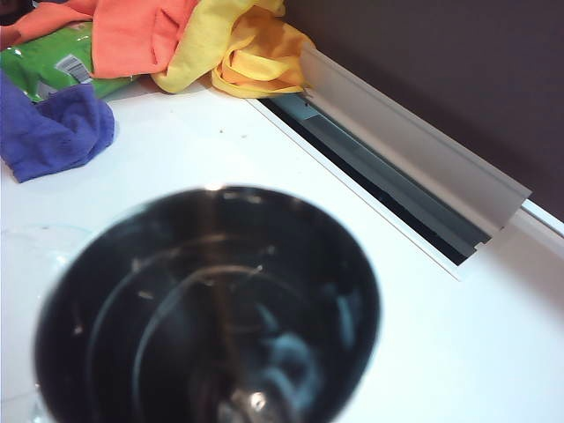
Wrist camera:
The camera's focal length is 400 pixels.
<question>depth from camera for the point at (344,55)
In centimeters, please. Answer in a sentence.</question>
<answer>The point at (344,55) appears at a camera distance of 56.6 cm.</answer>
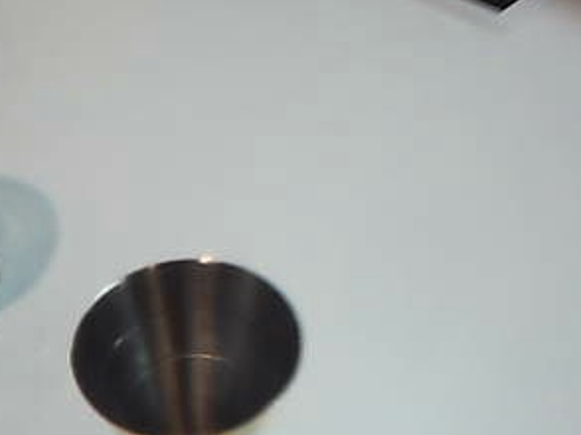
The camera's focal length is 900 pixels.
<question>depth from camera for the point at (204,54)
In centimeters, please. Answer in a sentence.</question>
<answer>The point at (204,54) appears at a camera distance of 45.9 cm.</answer>
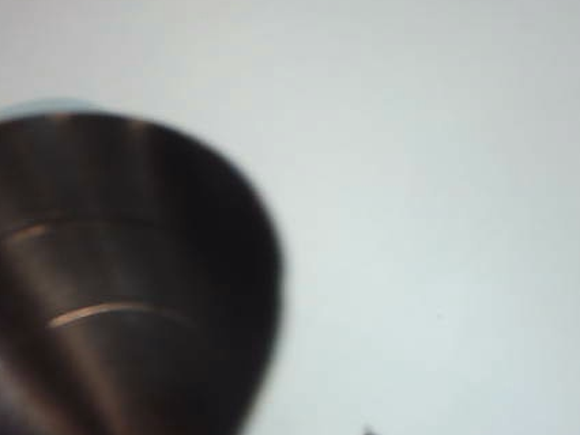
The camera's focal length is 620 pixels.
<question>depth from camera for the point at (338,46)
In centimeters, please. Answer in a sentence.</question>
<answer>The point at (338,46) appears at a camera distance of 29.1 cm.</answer>
